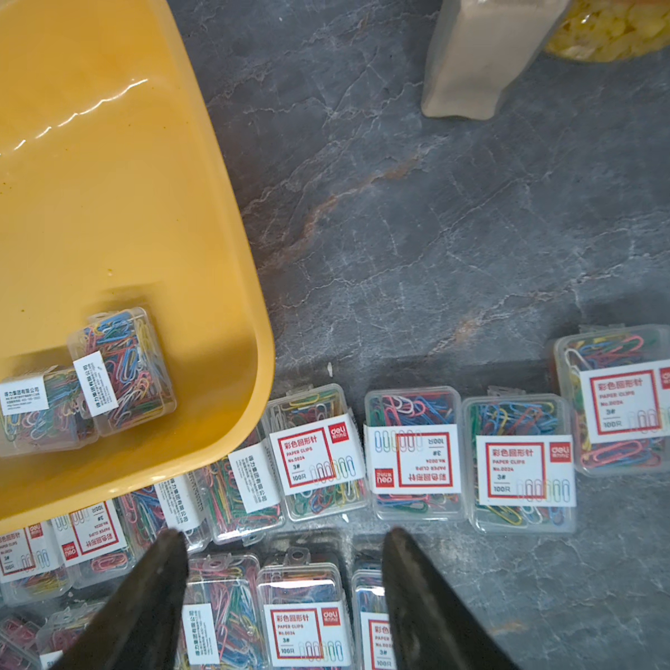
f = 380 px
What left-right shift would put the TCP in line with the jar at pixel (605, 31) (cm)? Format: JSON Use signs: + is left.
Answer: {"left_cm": -15.6}
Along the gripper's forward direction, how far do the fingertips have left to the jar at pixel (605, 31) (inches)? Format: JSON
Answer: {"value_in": 6.5}
